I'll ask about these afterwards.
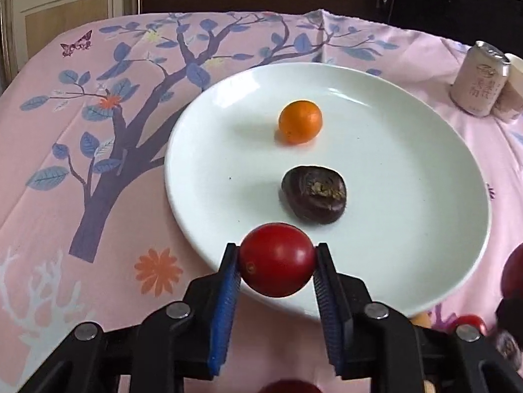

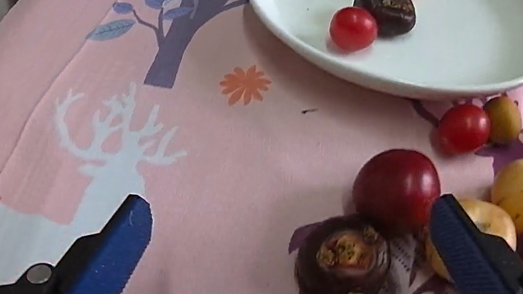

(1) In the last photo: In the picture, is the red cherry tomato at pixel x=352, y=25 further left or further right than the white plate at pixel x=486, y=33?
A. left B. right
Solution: A. left
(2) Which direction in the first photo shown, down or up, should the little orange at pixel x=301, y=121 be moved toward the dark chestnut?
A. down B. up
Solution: A. down
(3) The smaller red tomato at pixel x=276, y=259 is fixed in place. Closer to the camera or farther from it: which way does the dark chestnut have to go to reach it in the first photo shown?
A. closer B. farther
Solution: A. closer
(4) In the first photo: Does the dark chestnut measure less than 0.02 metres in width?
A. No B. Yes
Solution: A. No
